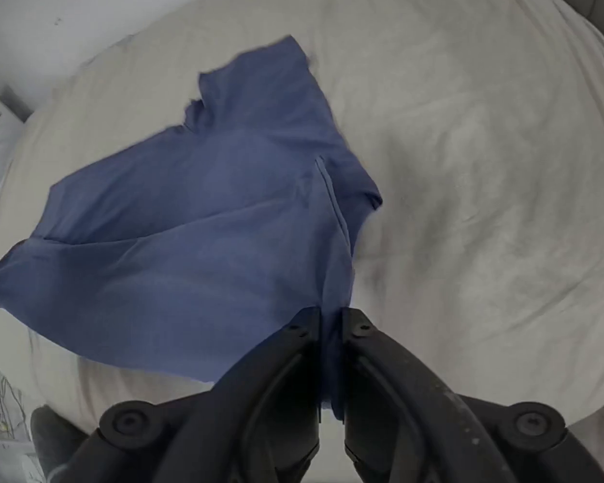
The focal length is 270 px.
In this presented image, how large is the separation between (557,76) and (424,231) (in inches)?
12.03

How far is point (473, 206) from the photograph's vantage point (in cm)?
22.6

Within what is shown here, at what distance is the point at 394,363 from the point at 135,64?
2.705 feet

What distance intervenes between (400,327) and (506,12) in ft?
1.73

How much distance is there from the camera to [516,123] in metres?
0.22

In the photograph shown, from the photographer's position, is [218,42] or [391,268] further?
[218,42]

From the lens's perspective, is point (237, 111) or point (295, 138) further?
point (237, 111)

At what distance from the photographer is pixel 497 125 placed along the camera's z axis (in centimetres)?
23.2

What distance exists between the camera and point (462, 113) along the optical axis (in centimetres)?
24.8

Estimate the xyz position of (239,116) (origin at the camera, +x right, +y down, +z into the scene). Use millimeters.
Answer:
(-83, -154, 316)

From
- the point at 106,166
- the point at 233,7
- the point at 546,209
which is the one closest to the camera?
the point at 546,209

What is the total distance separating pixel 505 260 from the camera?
0.20 metres

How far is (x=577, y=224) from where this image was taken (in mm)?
181

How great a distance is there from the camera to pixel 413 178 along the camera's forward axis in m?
0.25

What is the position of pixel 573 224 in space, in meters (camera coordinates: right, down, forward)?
(0.268, -0.002, 0.183)

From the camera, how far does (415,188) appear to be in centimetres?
24.9

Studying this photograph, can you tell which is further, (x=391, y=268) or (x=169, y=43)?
(x=169, y=43)

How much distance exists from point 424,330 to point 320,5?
562 mm

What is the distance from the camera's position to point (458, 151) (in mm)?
242

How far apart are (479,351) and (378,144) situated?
23.0cm

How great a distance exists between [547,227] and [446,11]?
388 millimetres

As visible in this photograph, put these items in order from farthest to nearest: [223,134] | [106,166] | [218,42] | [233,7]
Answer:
1. [233,7]
2. [218,42]
3. [106,166]
4. [223,134]

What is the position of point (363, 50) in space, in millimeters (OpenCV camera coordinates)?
(82, -267, 315)
